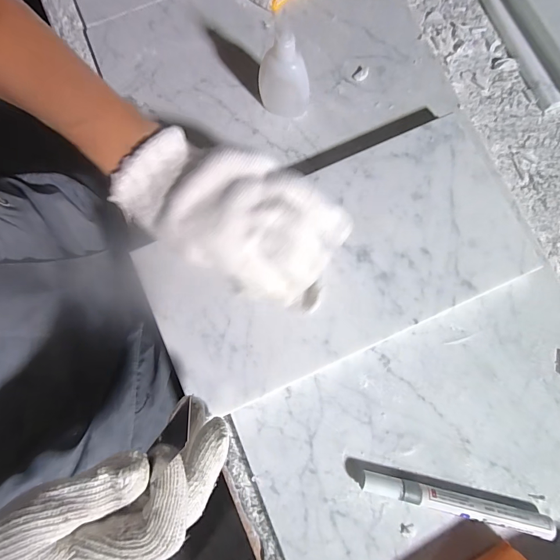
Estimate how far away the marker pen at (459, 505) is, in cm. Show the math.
Edge pixels: (364, 479), (557, 531)
Real size across the view ≈ 15.4 cm
Size in the image = sqrt((557 - 364)^2 + (531 - 479)^2) = 200 px
Focal length ≈ 340 px
Depth = focal length * real size / size in the image = 340 * 15.4 / 200 = 26.2 cm
